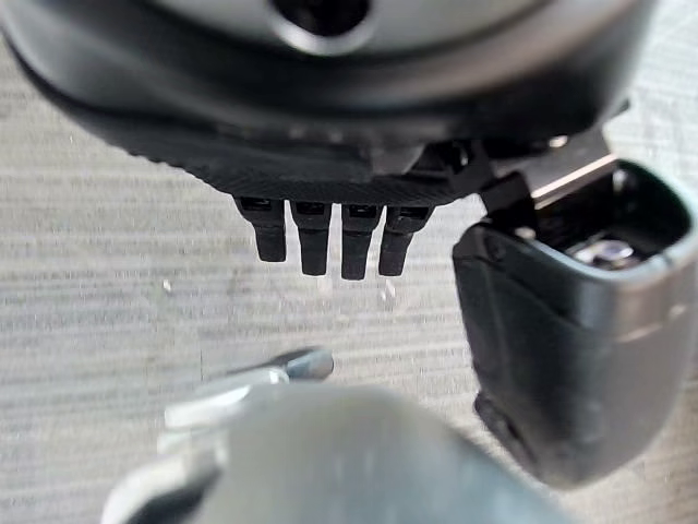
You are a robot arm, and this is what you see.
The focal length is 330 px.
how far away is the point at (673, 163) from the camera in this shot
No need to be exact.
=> ~904 millimetres
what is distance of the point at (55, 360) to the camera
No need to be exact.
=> ~537 millimetres
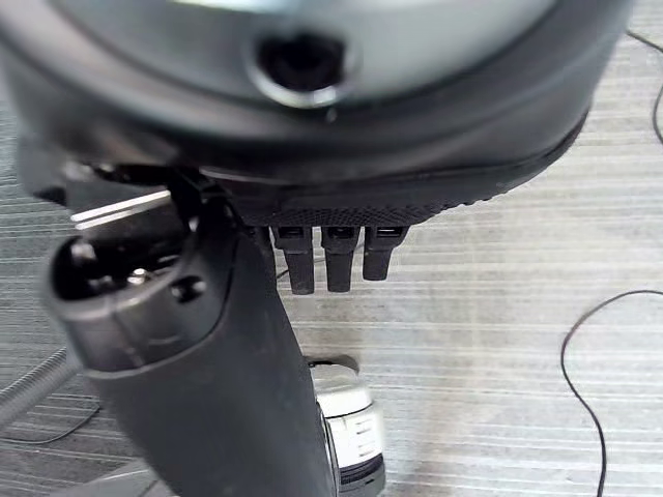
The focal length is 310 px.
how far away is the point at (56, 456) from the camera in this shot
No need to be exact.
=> ~844 millimetres
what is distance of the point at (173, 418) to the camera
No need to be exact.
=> ~60 millimetres
